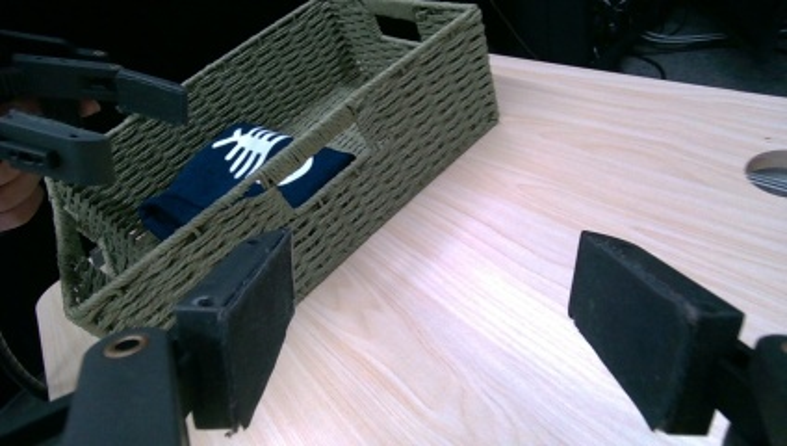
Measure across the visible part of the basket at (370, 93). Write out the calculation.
Actual size ~ 37.9 cm
Edges: (65, 306), (484, 30)
Apparent size = sqrt((484 - 65)**2 + (306 - 30)**2) = 502 px
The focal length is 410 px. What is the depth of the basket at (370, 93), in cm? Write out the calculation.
Depth = focal length * actual size / apparent size = 410 * 37.9 / 502 = 31.0 cm
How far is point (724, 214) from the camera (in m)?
0.279
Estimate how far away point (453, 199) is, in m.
0.371
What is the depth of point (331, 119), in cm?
29.8
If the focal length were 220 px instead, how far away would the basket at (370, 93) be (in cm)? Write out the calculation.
Depth = focal length * actual size / apparent size = 220 * 37.9 / 502 = 16.6 cm
